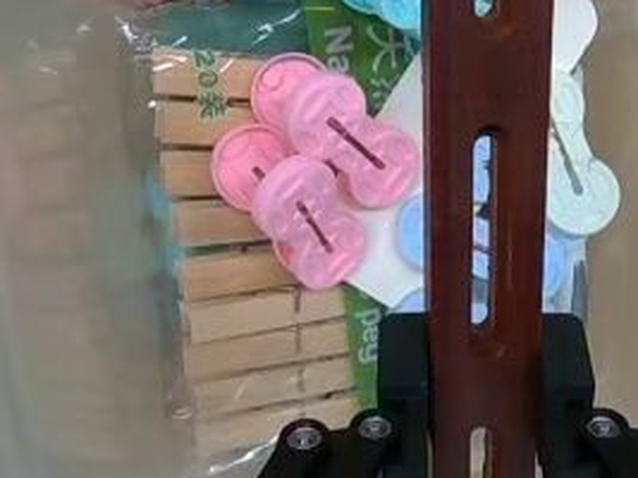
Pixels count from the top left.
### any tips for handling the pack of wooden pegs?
grip it gently so the clear plastic doesn't tear

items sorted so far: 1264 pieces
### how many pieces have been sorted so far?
1264 pieces have been sorted so far.

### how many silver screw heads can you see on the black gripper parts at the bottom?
three screw heads

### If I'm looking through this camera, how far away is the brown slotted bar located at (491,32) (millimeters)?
147

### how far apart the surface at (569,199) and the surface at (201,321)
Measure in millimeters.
117

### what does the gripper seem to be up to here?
it seems to be picking up or placing a long dark brown bar with slots in it.

